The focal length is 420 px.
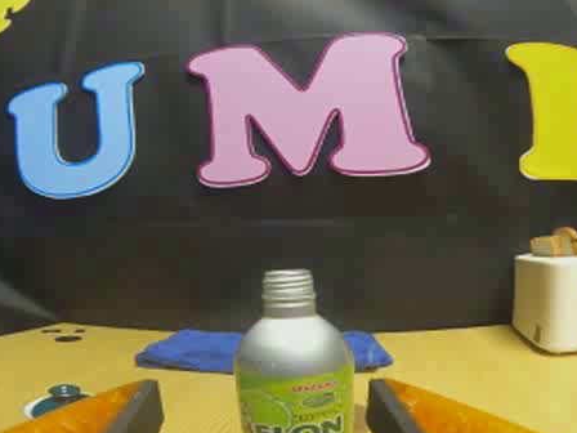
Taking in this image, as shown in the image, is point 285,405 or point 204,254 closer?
point 285,405

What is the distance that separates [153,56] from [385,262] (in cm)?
56.2

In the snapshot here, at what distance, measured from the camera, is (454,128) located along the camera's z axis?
58.4 cm

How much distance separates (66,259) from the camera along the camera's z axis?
0.701 metres

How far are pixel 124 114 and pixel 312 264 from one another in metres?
0.434

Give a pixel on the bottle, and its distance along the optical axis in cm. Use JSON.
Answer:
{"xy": [294, 389], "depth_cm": 18.5}

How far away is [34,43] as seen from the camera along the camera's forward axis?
2.144 feet

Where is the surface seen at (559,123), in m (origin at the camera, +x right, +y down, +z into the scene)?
(0.439, -0.176, 0.542)

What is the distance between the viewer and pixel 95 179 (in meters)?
0.658

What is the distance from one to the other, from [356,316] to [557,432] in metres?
0.427

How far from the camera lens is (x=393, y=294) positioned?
2.116 feet

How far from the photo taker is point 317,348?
0.634ft

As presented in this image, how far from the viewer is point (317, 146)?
0.618 meters

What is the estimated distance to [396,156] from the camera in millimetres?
603

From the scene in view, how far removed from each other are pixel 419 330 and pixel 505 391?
0.287 metres

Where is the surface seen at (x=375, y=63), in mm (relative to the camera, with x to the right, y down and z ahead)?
(138, -272, 593)

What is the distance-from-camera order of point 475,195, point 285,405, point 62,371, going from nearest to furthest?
point 285,405, point 62,371, point 475,195

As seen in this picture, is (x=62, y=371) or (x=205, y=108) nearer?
(x=62, y=371)
